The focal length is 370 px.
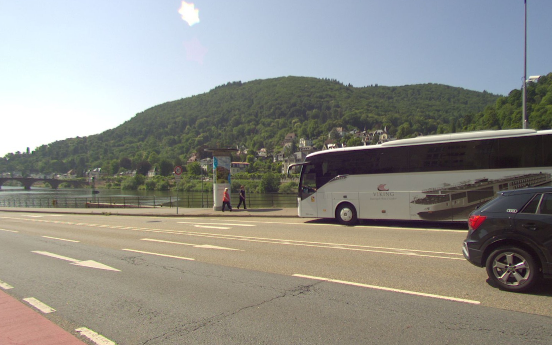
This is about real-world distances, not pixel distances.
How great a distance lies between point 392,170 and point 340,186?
8.21 feet

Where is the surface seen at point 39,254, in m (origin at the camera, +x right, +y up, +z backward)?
(-6.18, -2.09, -10.03)

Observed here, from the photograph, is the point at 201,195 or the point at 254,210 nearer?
the point at 254,210

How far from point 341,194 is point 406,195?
2.99 m

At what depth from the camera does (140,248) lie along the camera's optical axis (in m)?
11.0

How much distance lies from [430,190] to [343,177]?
12.7 feet

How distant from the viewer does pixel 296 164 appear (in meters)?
18.0

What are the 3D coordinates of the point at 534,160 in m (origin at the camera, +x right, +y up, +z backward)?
(8.98, 0.43, -12.25)

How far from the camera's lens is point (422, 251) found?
29.3 ft

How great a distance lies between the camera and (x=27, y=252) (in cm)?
1060

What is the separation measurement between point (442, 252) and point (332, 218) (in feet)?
27.4

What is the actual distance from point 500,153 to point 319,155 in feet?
24.8

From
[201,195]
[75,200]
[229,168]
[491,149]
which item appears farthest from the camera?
[75,200]

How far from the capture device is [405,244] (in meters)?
10.2

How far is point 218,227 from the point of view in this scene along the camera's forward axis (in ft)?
56.9

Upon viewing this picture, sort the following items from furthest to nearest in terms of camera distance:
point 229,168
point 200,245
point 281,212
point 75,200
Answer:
point 75,200 → point 229,168 → point 281,212 → point 200,245

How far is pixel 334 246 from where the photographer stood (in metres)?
10.2

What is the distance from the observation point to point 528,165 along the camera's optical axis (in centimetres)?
1230

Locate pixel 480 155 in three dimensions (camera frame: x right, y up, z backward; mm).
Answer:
(7601, 616, -13235)

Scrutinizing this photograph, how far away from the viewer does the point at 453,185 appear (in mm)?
13779

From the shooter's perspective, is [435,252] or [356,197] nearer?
[435,252]

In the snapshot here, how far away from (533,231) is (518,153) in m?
9.29

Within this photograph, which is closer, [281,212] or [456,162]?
[456,162]
